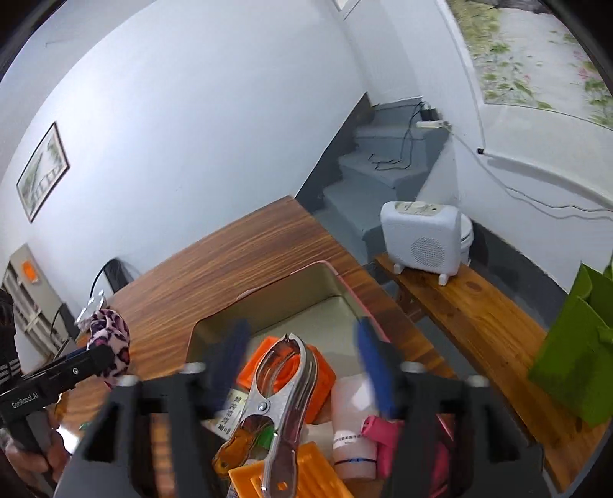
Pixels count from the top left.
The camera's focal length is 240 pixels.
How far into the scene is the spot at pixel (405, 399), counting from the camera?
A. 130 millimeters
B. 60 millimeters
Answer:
B.
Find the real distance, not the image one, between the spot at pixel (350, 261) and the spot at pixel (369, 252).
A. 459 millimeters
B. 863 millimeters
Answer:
B.
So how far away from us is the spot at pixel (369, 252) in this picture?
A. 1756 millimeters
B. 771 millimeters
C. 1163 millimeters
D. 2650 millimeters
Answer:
C.
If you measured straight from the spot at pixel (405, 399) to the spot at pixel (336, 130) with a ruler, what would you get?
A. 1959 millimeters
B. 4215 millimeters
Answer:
A.
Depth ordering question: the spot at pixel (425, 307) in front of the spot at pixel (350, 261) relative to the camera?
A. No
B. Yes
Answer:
A.
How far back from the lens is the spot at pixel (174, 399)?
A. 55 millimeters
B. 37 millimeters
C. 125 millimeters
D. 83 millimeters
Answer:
A.
